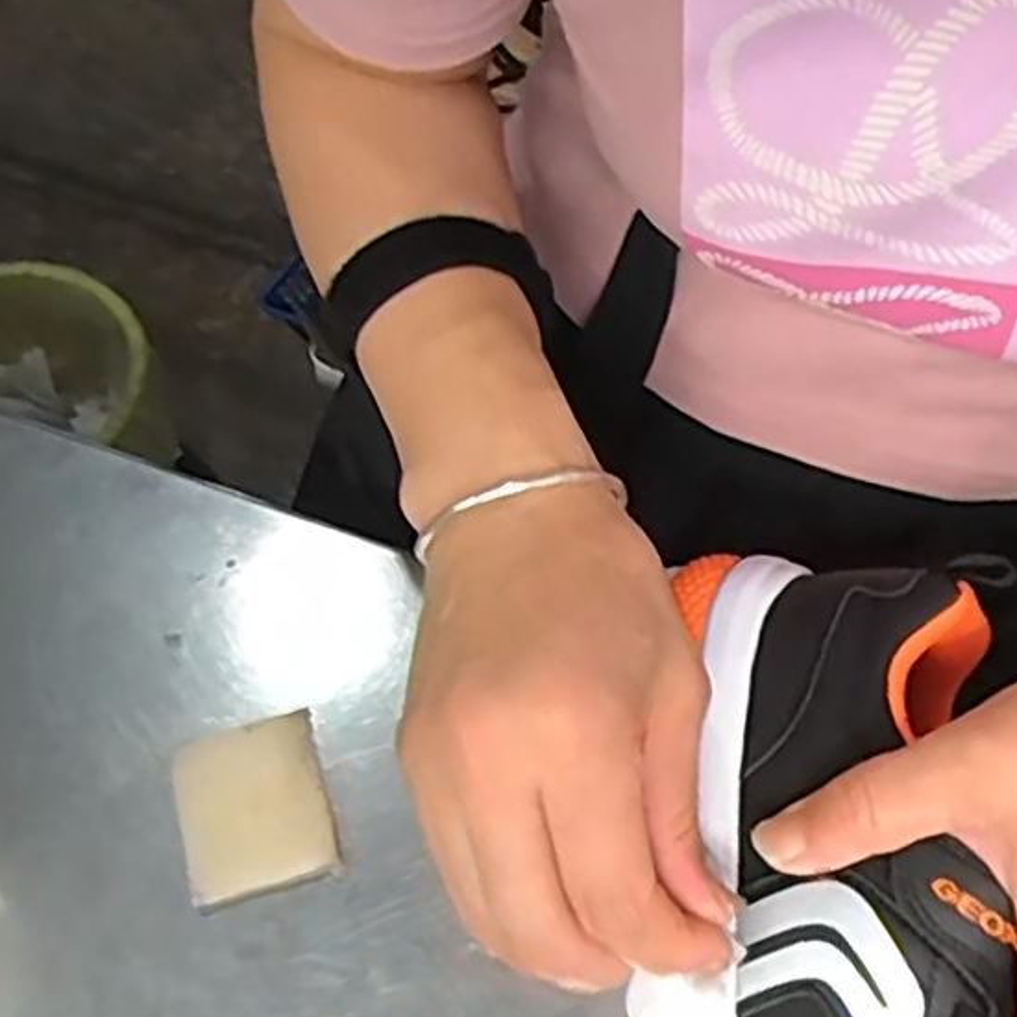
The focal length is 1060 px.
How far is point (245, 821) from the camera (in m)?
0.35
